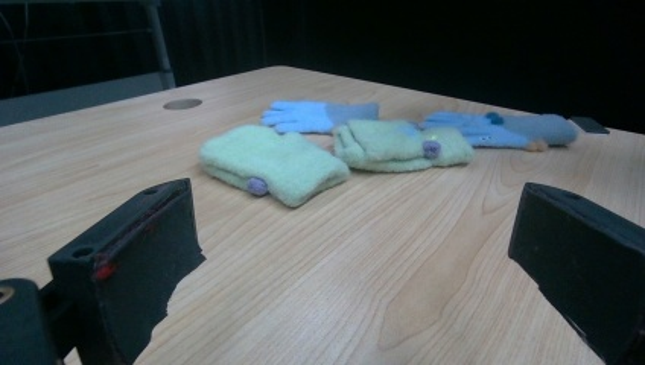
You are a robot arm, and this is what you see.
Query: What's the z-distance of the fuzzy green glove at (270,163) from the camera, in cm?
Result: approximately 25.0 cm
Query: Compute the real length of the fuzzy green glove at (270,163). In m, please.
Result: approximately 0.112 m
